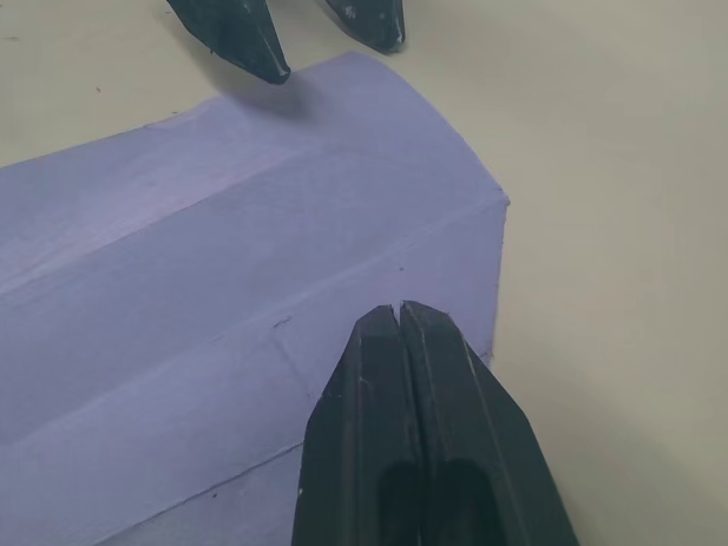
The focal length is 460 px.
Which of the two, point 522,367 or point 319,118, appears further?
point 319,118

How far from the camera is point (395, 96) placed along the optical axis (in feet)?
0.45

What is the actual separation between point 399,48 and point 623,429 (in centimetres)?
12.6

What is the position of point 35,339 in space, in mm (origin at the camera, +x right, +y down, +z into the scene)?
(-70, 14, 97)

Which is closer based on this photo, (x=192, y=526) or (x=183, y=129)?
(x=192, y=526)

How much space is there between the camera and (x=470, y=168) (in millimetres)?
124

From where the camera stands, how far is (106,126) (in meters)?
0.13

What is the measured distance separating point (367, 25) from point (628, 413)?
0.436 feet

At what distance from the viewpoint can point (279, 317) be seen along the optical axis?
10.0 centimetres

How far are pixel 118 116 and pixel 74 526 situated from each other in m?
0.11

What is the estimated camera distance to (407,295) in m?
0.10

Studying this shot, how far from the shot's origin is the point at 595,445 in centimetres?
9.1

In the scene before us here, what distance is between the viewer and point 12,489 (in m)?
0.08

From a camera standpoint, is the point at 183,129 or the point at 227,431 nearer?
the point at 227,431

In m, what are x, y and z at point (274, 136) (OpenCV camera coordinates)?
(-0.025, -0.038, 0.127)

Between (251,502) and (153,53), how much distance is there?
5.37 inches

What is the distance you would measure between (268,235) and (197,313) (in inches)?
0.97

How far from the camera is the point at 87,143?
0.12 meters

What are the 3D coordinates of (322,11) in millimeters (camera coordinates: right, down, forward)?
(-15, -92, 160)

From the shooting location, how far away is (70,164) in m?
0.12
